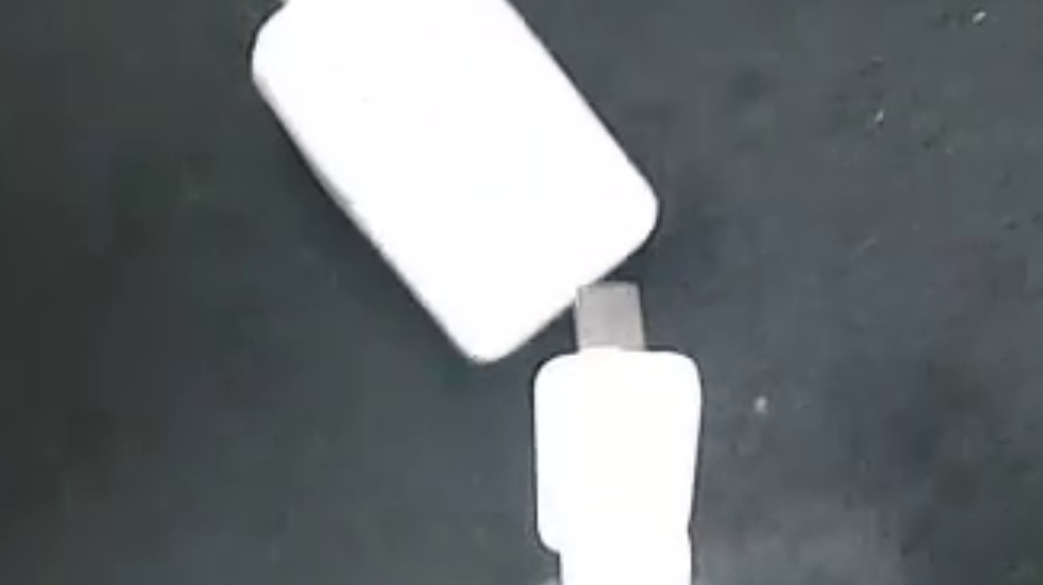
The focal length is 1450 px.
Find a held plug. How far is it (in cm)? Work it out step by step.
Position in the image: (619, 461)
Edges: (558, 554), (692, 554)
Apparent size = 692 - 558 = 134 px
Physical size: about 1.3 cm
Depth = focal length * physical size / apparent size = 1450 * 1.3 / 134 = 14.1 cm
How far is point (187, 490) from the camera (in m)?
0.205
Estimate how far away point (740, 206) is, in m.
0.202
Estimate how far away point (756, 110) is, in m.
0.200
